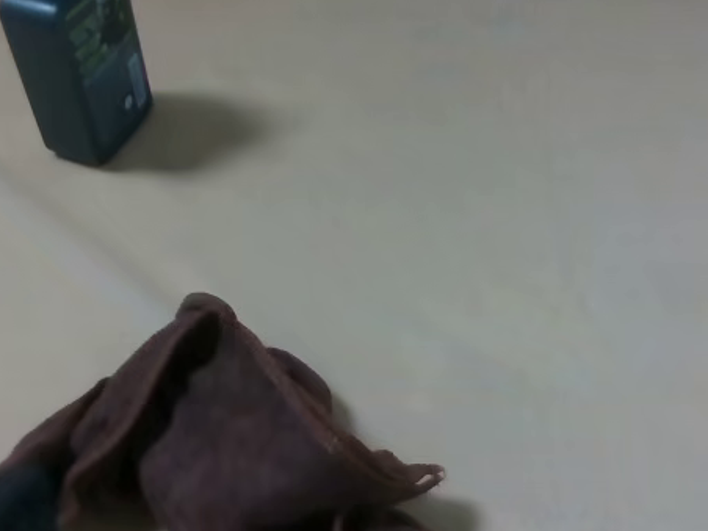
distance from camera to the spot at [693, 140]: 56.2cm.
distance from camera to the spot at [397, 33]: 62.6cm.
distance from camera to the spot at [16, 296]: 48.2cm.
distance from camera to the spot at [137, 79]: 54.6cm.
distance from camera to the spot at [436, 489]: 41.3cm.
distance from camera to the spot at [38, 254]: 50.0cm.
